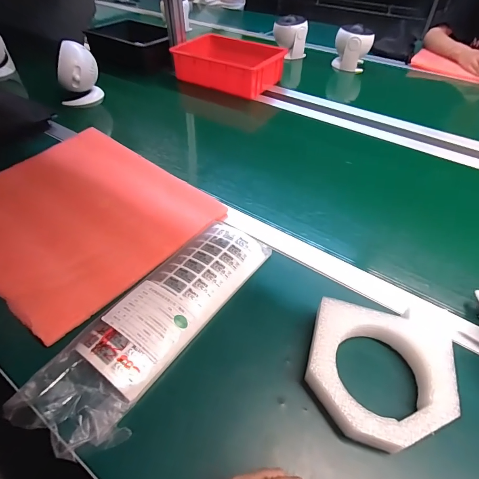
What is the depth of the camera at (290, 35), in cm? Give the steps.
Endpoints: (290, 15), (290, 60)
Physical span: about 15.8 cm
Span in the image = 60 - 15 = 45 px
Focal length: about 320 px
Depth = focal length * physical span / span in the image = 320 * 15.8 / 45 = 112.4 cm
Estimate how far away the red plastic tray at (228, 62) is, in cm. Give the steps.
Endpoints: (169, 51), (281, 76)
Physical span: about 34.2 cm
Span in the image = sqrt((281 - 169)^2 + (76 - 51)^2) = 115 px
Depth = focal length * physical span / span in the image = 320 * 34.2 / 115 = 95.2 cm
